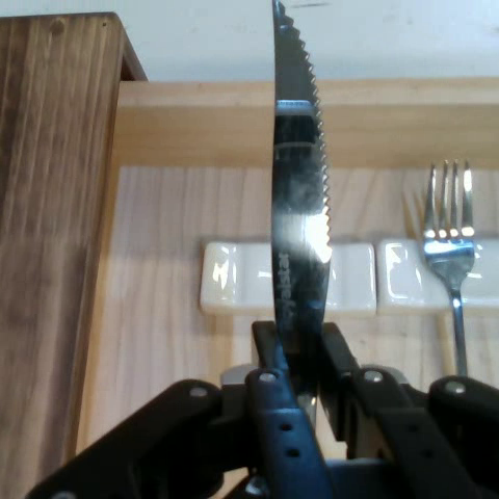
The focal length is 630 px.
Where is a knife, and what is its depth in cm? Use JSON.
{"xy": [299, 208], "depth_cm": 16.9}
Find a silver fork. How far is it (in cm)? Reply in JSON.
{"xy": [447, 238], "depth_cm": 36.3}
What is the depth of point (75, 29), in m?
0.351
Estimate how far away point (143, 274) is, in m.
0.422
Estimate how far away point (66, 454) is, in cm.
29.3
